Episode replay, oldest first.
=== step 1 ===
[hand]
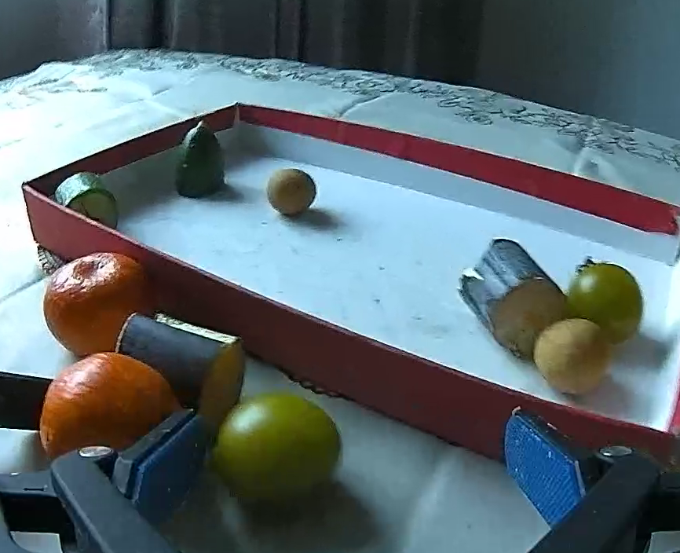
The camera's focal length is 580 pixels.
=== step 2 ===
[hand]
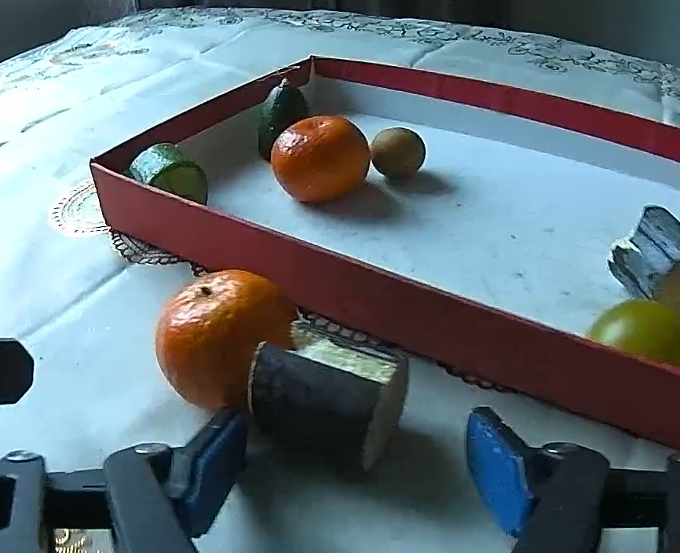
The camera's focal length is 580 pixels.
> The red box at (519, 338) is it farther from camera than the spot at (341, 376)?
yes
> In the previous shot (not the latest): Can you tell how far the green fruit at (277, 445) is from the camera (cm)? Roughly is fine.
approx. 15 cm
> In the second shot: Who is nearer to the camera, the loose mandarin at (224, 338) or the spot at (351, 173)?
the loose mandarin at (224, 338)
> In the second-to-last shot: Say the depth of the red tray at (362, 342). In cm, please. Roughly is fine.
approx. 18 cm
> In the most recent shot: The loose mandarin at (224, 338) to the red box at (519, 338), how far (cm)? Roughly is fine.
approx. 8 cm
